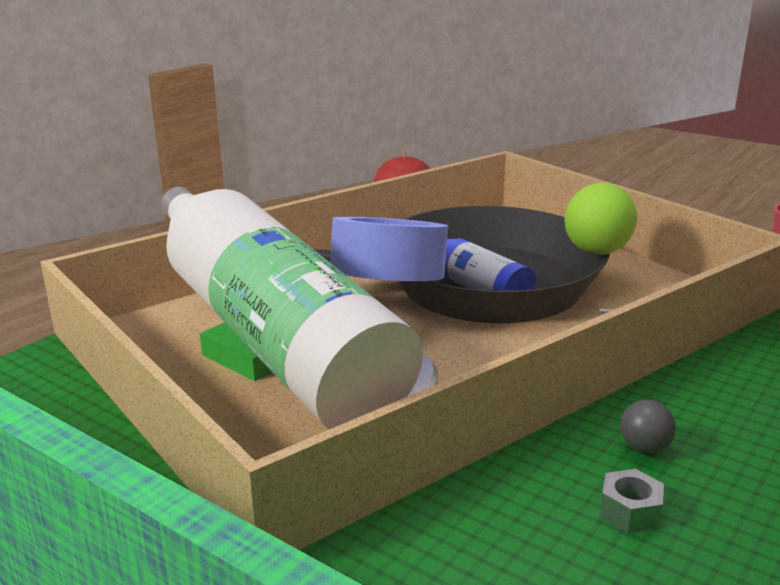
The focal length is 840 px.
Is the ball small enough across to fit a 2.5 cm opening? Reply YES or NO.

NO

